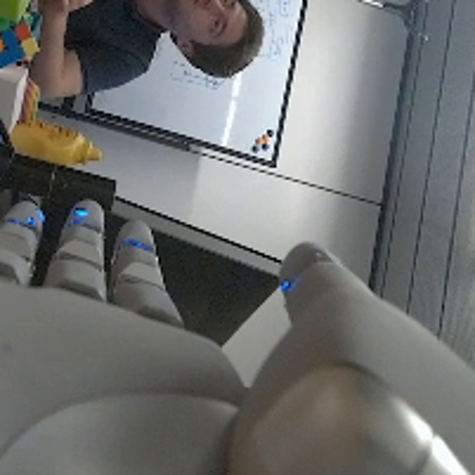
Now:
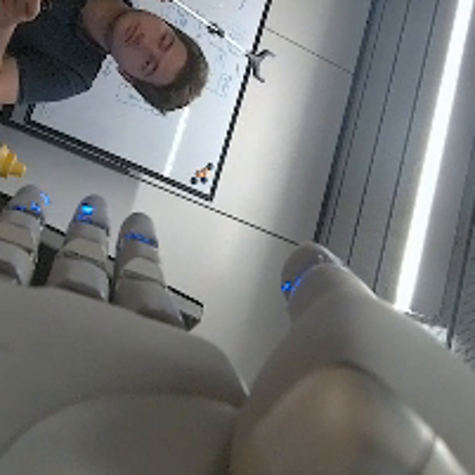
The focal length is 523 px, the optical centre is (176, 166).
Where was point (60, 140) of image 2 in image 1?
[120, 125]
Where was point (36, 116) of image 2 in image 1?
[96, 105]
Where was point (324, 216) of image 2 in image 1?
[392, 168]
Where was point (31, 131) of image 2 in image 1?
[93, 119]
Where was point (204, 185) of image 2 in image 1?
[266, 152]
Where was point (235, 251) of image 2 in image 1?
[302, 214]
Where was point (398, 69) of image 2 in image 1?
[458, 8]
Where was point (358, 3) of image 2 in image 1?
out of view
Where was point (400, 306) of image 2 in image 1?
out of view
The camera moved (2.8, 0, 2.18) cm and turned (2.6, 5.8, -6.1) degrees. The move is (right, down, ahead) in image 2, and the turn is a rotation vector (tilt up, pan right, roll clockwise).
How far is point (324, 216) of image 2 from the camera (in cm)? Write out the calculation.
Match in image 1: (392, 168)
Lens distortion: small
With the camera's turn undone = (392, 168) rotated by (-2.6, -5.8, 6.1) degrees = (330, 211)
Shift in x = 330 - 324 = 6 px, too small to triangulate
Depth by eye ≈ 264.0 cm
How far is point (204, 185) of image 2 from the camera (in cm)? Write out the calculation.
Match in image 1: (266, 152)
Lens distortion: small
With the camera's turn undone = (266, 152) rotated by (-2.6, -5.8, 6.1) degrees = (212, 182)
Shift in x = 212 - 204 = 8 px, too small to triangulate
Depth by eye ≈ 221.8 cm
